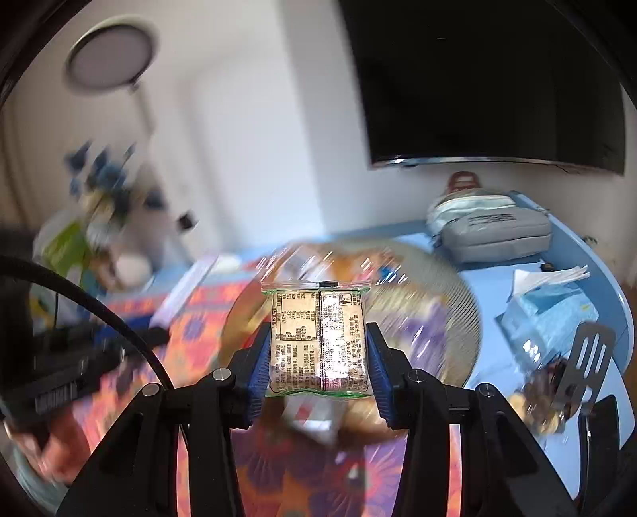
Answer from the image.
The distance from the bare blue tabletop @ (498,278) to the grey pouch @ (494,235) is 7 centimeters.
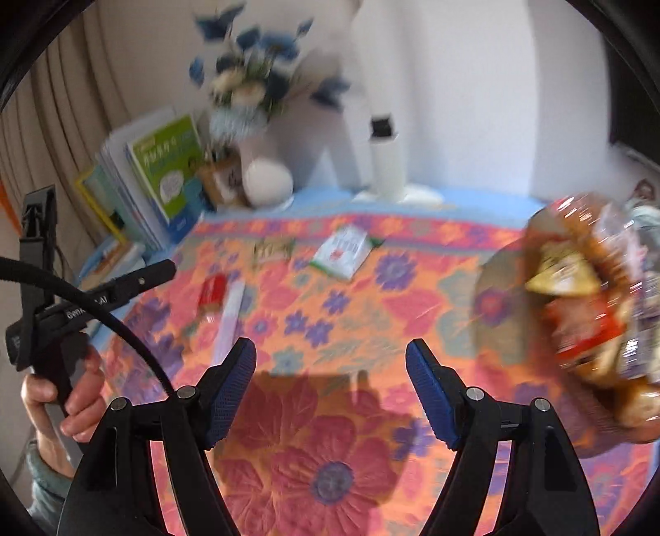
The distance from the spot at pixel (160,92) to the spot at pixel (330,78) is 45 centimeters.
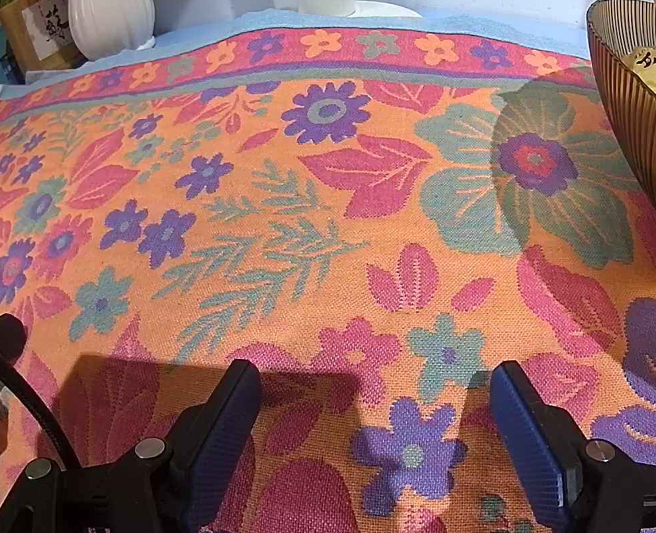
The distance from the spot at pixel (105,304) to the spot at pixel (414,214) is 13 centimeters.
